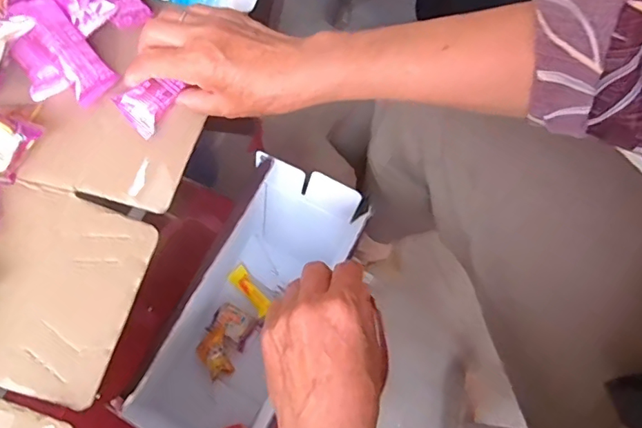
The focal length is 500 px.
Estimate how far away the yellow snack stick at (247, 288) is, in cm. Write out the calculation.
Opposite edges: (232, 270), (267, 313)
Actual size ≈ 7.2 cm
Apparent size = √((267 - 232)² + (313 - 270)²) = 55 px
Distance from the camera = focal length · actual size / apparent size = 500 · 7.2 / 55 = 65.5 cm
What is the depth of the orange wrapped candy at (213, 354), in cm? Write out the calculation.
Opposite edges: (209, 328), (220, 380)
Actual size ≈ 6.7 cm
Apparent size = √((220 - 209)² + (380 - 328)²) = 53 px
Distance from the camera = focal length · actual size / apparent size = 500 · 6.7 / 53 = 63.2 cm
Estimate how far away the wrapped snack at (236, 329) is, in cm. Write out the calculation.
Opposite edges: (213, 316), (253, 332)
Actual size ≈ 5.6 cm
Apparent size = √((253 - 213)² + (332 - 316)²) = 43 px
Distance from the camera = focal length · actual size / apparent size = 500 · 5.6 / 43 = 65.1 cm
